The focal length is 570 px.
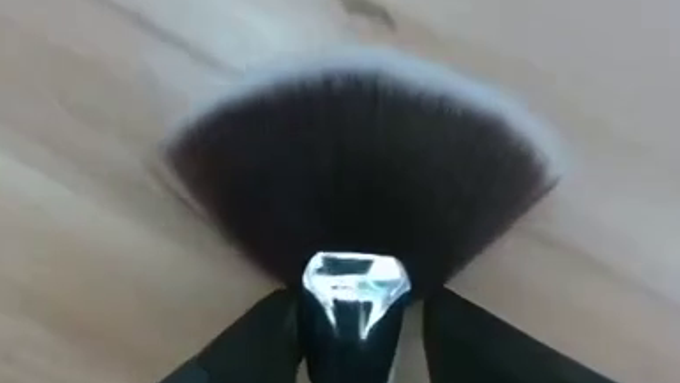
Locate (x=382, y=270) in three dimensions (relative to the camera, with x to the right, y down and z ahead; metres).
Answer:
(0.007, 0.014, 0.098)

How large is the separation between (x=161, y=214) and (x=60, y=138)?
24mm

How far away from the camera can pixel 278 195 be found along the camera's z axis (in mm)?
106

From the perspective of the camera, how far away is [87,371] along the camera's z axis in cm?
10.1

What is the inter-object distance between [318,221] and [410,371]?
34 millimetres

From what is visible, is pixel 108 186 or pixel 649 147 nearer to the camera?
pixel 108 186

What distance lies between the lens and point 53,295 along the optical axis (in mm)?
102

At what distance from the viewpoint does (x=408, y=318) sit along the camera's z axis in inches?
4.35

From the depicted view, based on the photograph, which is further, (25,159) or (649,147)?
(649,147)

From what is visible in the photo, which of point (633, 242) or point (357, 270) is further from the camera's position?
point (633, 242)

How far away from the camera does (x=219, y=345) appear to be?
78mm

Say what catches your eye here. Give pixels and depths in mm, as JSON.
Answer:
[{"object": "fan brush", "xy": [354, 177], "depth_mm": 107}]

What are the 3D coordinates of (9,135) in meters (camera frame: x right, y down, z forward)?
(-0.062, -0.011, 0.103)

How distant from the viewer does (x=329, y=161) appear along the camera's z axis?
10.7 centimetres

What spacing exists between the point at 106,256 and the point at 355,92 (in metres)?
0.056

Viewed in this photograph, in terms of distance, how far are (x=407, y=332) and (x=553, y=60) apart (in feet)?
0.213

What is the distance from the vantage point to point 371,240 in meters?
0.106

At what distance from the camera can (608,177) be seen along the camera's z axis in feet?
0.408
